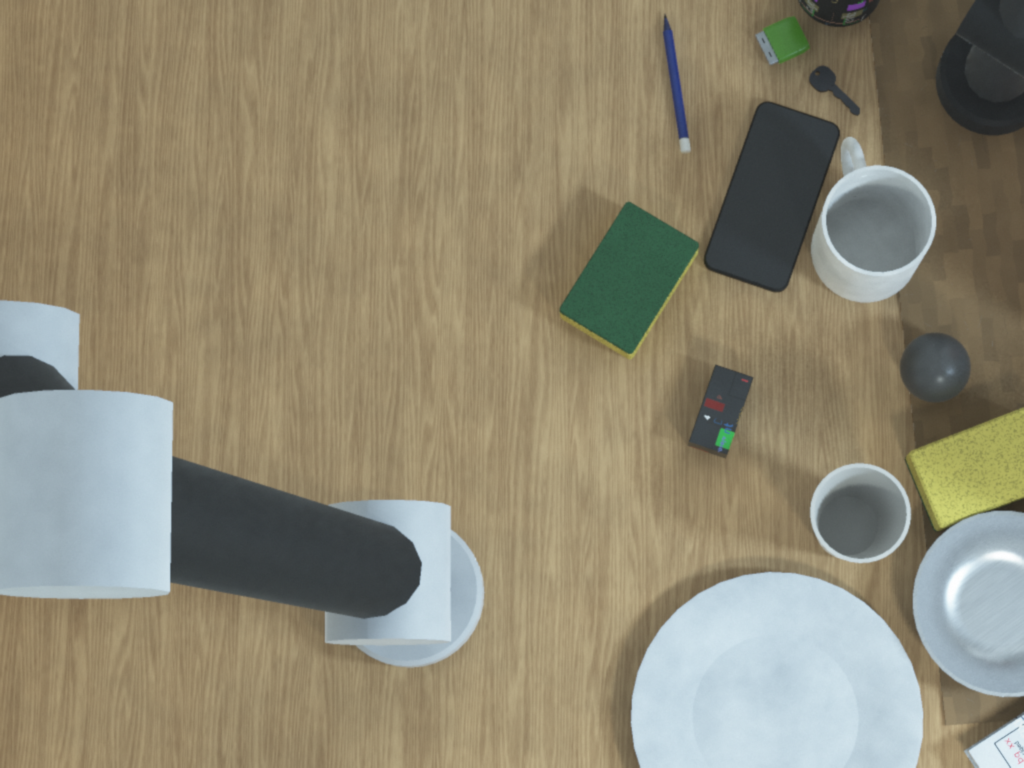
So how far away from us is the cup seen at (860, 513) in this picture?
1.91 m

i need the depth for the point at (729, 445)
1.91 m

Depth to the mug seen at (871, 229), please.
1.95 m

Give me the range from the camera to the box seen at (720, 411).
1.91 m

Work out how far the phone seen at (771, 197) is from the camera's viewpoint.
1.96 m

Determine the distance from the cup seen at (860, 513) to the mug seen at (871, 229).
0.24 m

